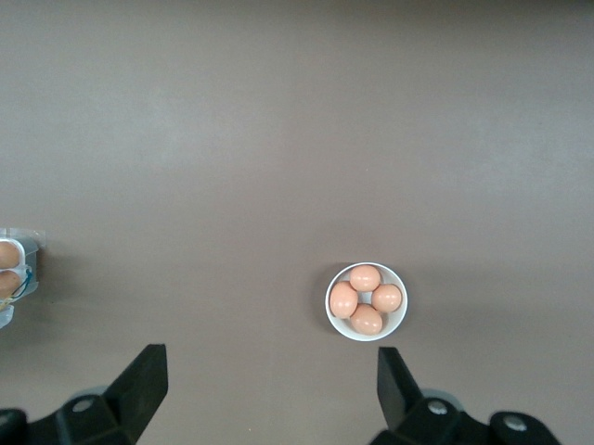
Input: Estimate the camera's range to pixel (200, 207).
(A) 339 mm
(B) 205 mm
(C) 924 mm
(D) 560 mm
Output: D
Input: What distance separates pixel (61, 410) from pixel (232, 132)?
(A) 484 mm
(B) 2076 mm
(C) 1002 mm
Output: A
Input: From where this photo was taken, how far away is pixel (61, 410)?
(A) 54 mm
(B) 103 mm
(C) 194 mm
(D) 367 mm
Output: B
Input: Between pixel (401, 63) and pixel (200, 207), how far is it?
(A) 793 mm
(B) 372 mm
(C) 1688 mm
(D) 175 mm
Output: B
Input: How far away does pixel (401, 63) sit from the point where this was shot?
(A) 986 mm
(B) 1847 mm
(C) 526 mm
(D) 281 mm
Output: C
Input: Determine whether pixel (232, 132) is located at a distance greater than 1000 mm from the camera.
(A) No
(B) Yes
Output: A
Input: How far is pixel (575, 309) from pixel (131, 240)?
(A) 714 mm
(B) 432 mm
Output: A
